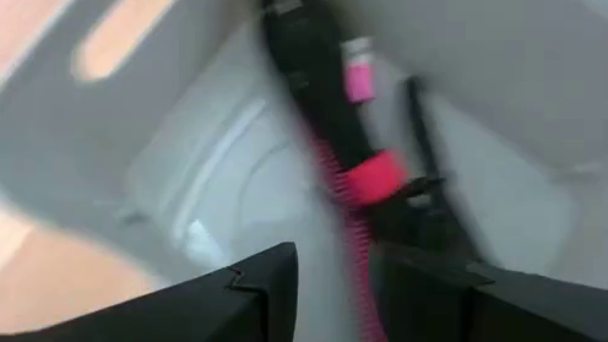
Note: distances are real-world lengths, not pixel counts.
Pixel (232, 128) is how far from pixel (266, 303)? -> 13.3cm.
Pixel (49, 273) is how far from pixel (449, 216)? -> 17.2cm.
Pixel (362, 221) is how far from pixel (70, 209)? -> 10.9cm.
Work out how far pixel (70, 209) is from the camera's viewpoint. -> 13.8cm.
